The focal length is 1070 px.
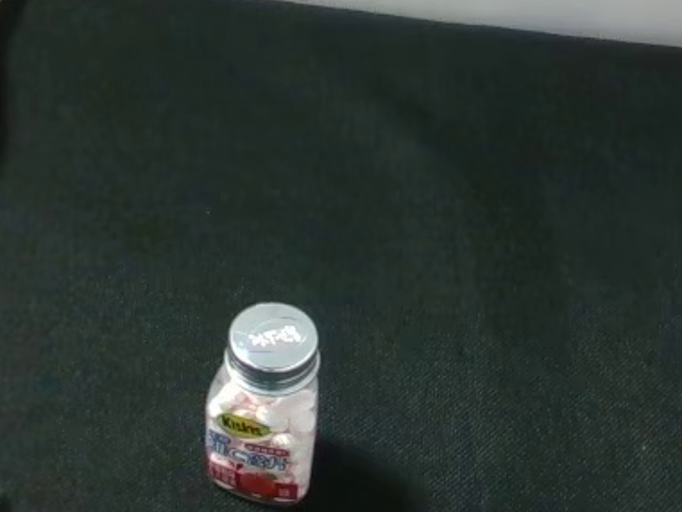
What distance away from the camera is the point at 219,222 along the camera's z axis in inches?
20.69

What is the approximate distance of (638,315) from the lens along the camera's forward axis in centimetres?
50.9

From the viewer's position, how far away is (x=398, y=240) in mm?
528

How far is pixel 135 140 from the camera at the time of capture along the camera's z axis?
0.561 metres

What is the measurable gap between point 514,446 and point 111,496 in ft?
0.539

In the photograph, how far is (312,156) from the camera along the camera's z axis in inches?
22.30

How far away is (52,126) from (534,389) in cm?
27.8

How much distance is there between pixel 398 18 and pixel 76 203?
9.60 inches

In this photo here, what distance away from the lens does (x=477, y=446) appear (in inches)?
17.63

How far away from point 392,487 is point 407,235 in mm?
145

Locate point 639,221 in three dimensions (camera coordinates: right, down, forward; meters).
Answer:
(0.156, -0.018, 0.556)

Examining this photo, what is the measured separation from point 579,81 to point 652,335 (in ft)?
0.640

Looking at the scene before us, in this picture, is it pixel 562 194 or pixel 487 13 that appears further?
pixel 487 13

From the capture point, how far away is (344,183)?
553mm

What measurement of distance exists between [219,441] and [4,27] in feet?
1.059

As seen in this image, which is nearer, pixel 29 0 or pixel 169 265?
pixel 169 265

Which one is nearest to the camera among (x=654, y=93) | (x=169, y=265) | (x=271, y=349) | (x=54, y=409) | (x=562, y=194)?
(x=271, y=349)

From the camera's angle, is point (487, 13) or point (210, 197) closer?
point (210, 197)

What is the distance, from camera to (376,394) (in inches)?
18.18

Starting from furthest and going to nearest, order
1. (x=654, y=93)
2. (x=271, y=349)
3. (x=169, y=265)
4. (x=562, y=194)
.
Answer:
1. (x=654, y=93)
2. (x=562, y=194)
3. (x=169, y=265)
4. (x=271, y=349)

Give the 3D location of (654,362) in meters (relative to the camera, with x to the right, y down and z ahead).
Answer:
(0.144, 0.049, 0.489)

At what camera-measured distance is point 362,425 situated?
45.0 cm

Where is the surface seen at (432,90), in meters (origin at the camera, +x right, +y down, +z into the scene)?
(0.052, -0.094, 0.615)
